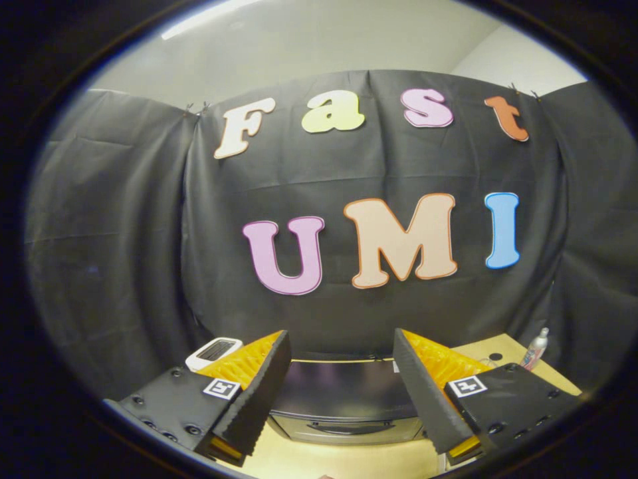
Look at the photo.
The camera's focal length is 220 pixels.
Q1. What depth does the camera see the dark toaster oven at <343, 399> at in m? Leave out the unit.
A1. 0.419

Q2. Could you tell me how far apart the dark toaster oven at <343, 399> and the surface at <389, 98> really are in m? Leave out the unit.
A2. 1.148

Q3. Give the depth of the surface at <505, 231> relative to the camera. Give it in m. Leave out the unit.
A3. 0.563

Q4. What's the camera depth reading for the surface at <227, 203> in m? Leave out the unit.
A4. 0.786

Q5. The surface at <302, 234> is less than 0.9 metres from camera, true? True or false?
A5. True

